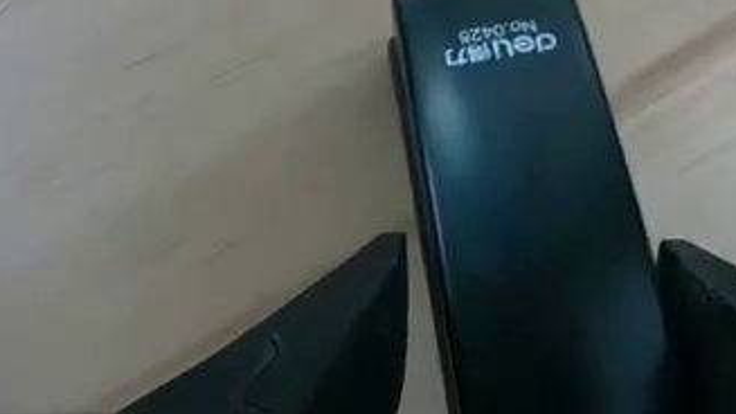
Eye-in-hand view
measured depth of the stapler seen at (516, 181): 10.0 centimetres.
closest between the spot at pixel (431, 403) and the spot at pixel (485, 172): The spot at pixel (485, 172).
the spot at pixel (473, 338) depth: 9.3 centimetres.
the spot at pixel (658, 302) depth (from camera): 9.3 centimetres.
the spot at pixel (521, 113) z distance from camera: 10.2 centimetres.
the spot at pixel (268, 329) camera range: 7.9 centimetres.
Euclidean distance the spot at pixel (473, 338) to the stapler seen at (516, 181): 2.3 centimetres.
